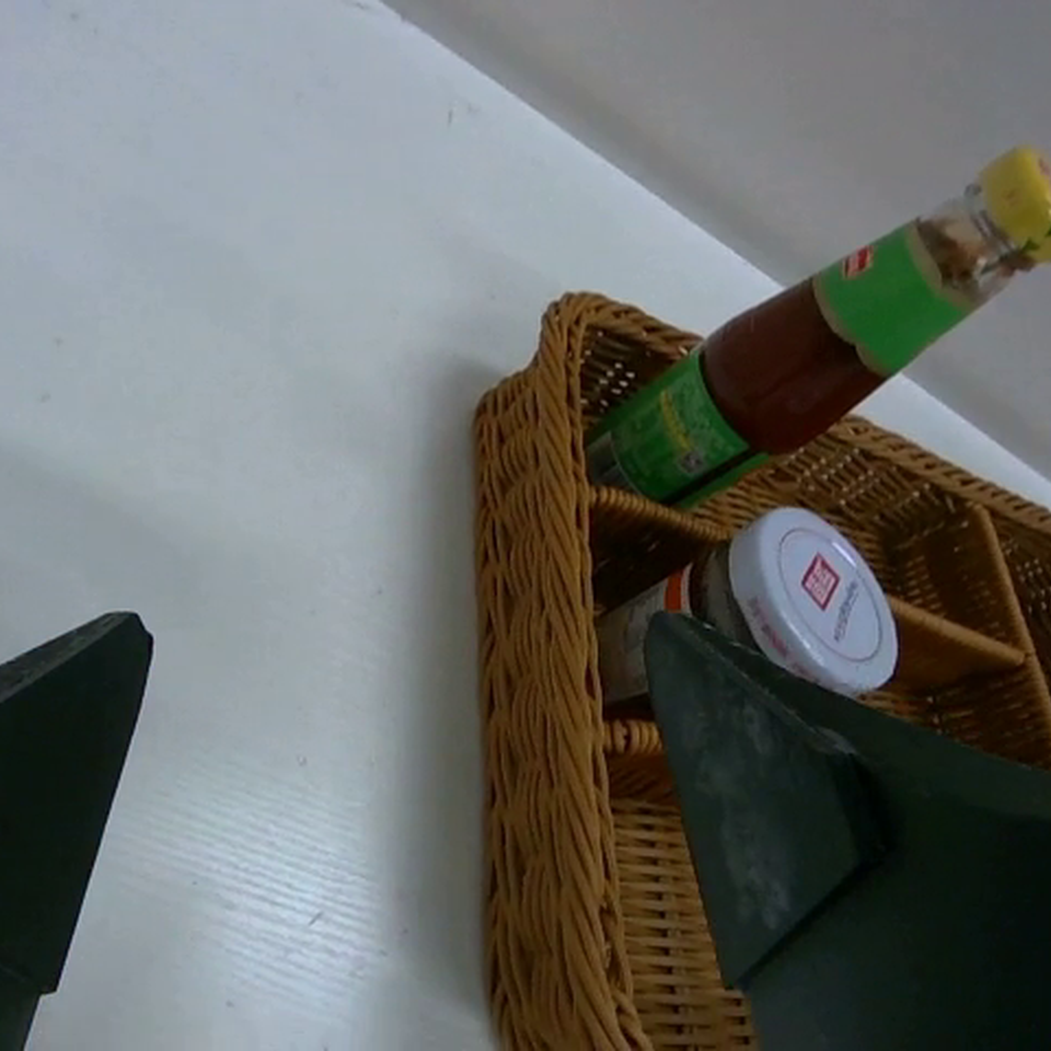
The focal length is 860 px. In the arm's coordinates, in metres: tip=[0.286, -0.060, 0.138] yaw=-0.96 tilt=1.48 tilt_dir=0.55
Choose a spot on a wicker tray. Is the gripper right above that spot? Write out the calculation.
Wicker tray: at (1017, 633)
Where the gripper would land: (182, 808)
Offset right in the picture ≈ 0.357 m
Offset up in the picture ≈ 0.109 m
Picture right, in the arm's axes = (cos(yaw), sin(yaw)) = (cos(-0.96), sin(-0.96)) = (0.574, -0.819)
Picture up, in the arm's axes = (-sin(yaw), cos(yaw)) = (0.819, 0.574)
Move = offset right * picture right + offset up * picture up = 0.357 * (0.574, -0.819) + 0.109 * (0.819, 0.574) = (0.294, -0.230) m
Goal = tip + move = (0.286, -0.060) + (0.294, -0.230) = (0.580, -0.290) m
Length of the move = sqrt(0.294^2 + (-0.230)^2) = 0.373 m
Lined up (within 0.02 m)? 0.373 >= 0.02, so no
